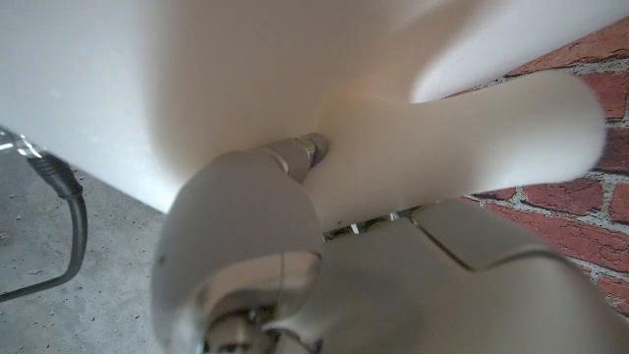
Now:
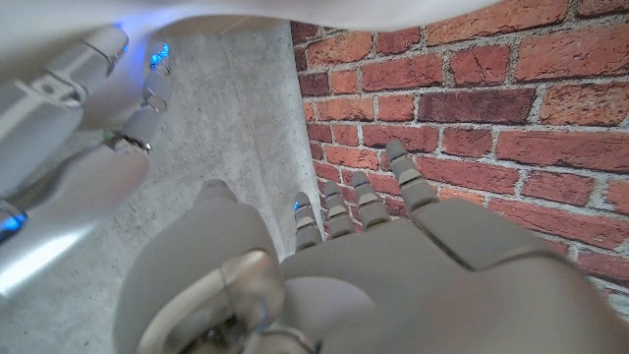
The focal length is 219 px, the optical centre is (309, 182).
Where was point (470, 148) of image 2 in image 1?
[565, 201]
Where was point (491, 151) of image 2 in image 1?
[602, 210]
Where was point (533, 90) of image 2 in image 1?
out of view
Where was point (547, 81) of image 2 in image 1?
out of view
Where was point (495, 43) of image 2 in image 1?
[607, 71]
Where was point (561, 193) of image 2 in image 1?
out of view
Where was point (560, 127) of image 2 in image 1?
out of view
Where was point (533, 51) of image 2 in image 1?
out of view
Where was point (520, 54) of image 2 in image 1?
out of view
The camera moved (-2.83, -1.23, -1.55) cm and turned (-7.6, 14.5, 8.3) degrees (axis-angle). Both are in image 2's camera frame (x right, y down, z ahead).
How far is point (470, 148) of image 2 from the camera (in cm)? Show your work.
Match in image 1: (565, 201)
Lens distortion: small
Without the rotation = (565, 201) rotated by (7.6, -14.5, -8.3) degrees = (462, 145)
Parallax in x = 462 - 470 = -8 px, too small to triangulate
Estimated depth ≈ 45.7 cm
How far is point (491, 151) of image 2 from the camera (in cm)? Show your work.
Match in image 1: (602, 210)
Lens distortion: small
Without the rotation = (602, 210) rotated by (7.6, -14.5, -8.3) degrees = (484, 148)
Parallax in x = 484 - 491 = -7 px, too small to triangulate
Estimated depth ≈ 43.3 cm
